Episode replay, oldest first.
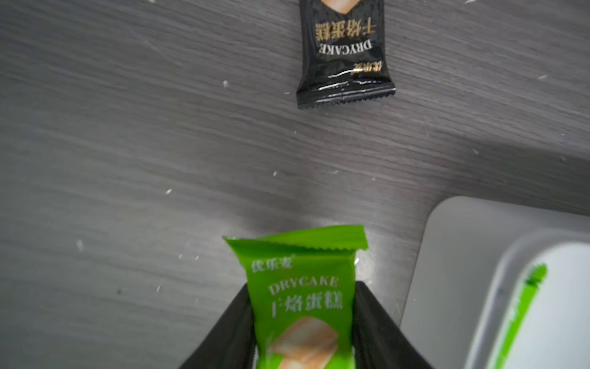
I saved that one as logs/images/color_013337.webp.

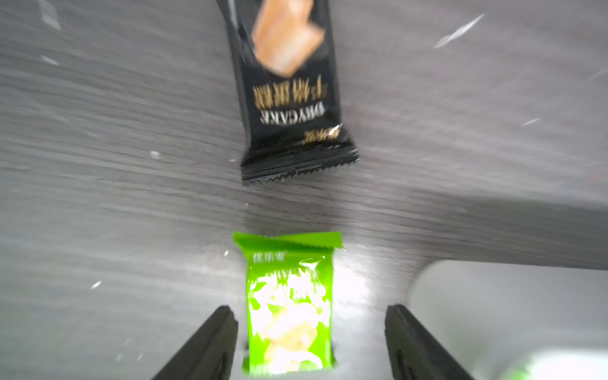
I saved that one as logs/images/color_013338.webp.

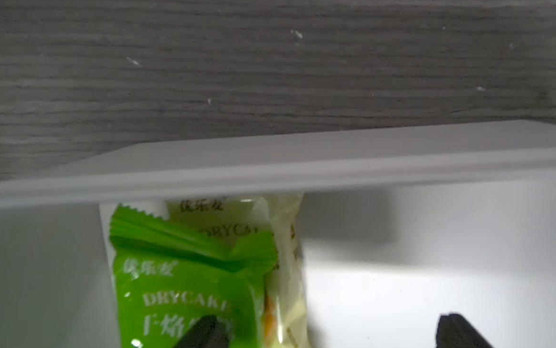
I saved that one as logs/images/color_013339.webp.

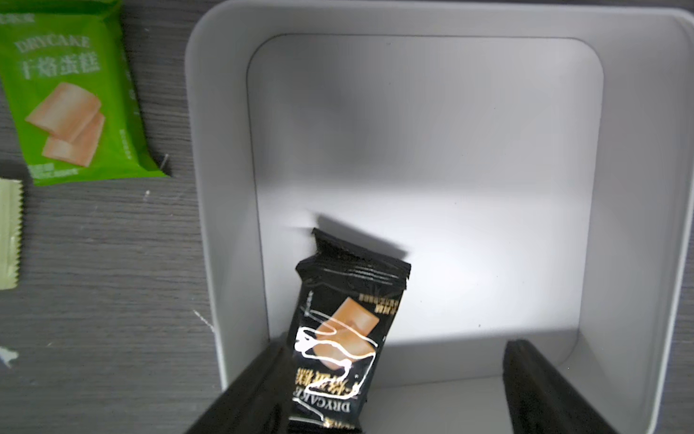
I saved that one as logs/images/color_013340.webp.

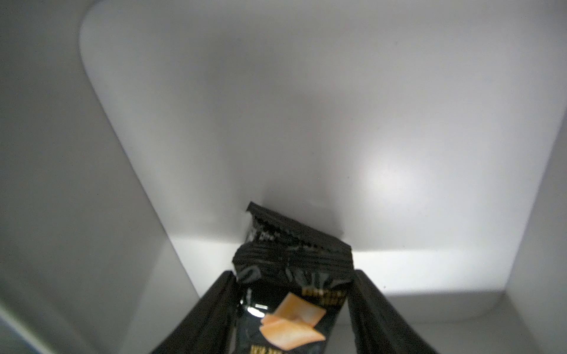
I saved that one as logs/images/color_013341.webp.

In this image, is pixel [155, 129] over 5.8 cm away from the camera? Yes
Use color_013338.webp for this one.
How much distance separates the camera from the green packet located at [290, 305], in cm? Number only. 12.0
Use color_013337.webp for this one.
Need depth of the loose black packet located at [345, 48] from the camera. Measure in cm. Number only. 10.9
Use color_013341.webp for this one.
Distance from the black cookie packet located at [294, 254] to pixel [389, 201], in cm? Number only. 5.0
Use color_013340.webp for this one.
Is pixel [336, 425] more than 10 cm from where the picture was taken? Yes
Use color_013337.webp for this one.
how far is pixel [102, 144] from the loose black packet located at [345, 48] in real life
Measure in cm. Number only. 15.1
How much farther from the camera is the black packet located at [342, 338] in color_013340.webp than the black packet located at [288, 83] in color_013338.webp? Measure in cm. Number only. 5.0
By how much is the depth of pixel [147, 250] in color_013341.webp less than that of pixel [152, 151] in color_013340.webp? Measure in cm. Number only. 6.5
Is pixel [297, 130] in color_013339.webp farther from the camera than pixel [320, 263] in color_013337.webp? Yes
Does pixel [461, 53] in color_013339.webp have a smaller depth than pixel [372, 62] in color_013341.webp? No
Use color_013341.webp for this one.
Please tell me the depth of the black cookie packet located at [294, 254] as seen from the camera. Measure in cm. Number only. 8.3
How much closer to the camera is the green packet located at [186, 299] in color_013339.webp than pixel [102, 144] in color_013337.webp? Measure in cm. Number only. 2.4
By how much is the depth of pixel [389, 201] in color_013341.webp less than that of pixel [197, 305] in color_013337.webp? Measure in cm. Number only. 5.0
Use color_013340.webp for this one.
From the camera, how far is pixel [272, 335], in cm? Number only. 19.1
